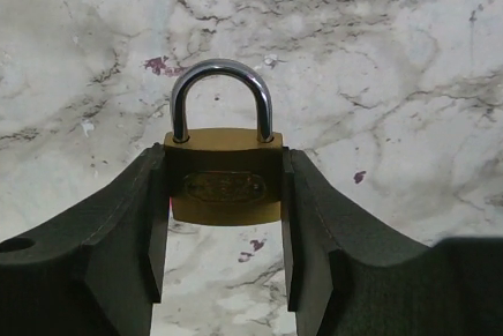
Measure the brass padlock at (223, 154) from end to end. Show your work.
Real size ≈ 5.3 cm
Edges: (223, 59), (223, 225)
Size in pixels = 225 − 59 = 166 px
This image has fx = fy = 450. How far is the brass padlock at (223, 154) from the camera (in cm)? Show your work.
Depth = focal length × real size ÷ size in pixels = 450 × 5.3 ÷ 166 = 14.4 cm
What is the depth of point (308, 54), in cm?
25.2
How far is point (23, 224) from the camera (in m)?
0.236
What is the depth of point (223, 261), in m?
0.287
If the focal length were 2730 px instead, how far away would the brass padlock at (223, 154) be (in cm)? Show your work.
Depth = focal length × real size ÷ size in pixels = 2730 × 5.3 ÷ 166 = 87.2 cm
